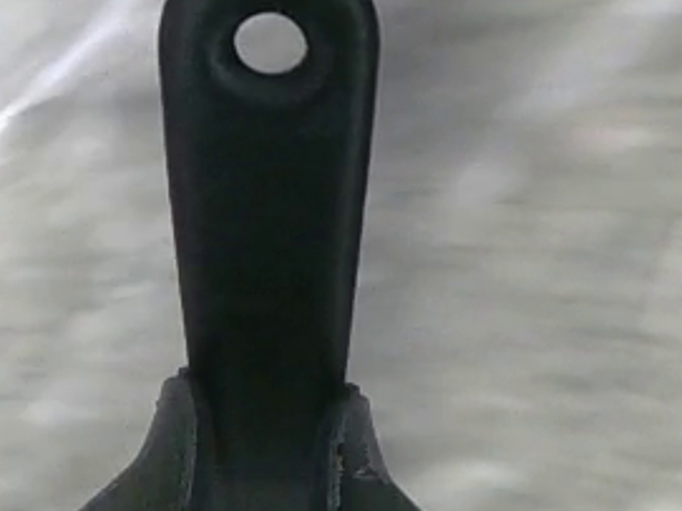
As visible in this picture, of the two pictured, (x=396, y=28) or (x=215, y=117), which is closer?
(x=215, y=117)

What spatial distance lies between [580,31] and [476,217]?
4.7 centimetres

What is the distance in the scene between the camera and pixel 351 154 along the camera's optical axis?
0.118 metres

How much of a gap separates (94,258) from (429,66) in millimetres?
82

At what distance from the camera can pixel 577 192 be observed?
0.766ft

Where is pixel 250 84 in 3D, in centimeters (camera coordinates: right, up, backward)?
(-1.0, 1.9, -11.2)

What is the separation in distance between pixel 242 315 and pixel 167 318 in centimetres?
9.8

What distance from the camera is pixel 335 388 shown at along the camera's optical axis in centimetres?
13.8

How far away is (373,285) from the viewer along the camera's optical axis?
23.2cm

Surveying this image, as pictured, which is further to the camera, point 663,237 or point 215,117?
point 663,237

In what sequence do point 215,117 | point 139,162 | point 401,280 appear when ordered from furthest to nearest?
point 401,280 > point 139,162 > point 215,117

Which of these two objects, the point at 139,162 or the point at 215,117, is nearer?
the point at 215,117

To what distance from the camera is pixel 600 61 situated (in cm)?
21.9

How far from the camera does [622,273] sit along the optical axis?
0.812 ft

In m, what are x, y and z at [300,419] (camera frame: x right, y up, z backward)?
(-0.005, -0.021, -0.126)

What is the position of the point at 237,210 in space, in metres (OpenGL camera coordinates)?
(-0.013, 0.005, -0.120)

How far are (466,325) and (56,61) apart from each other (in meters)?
0.115

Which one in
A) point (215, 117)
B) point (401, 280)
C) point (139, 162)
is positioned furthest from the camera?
point (401, 280)

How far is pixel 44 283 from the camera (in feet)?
0.695

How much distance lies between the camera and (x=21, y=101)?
194 millimetres

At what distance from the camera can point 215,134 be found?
11.5 centimetres

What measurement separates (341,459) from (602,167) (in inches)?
5.63
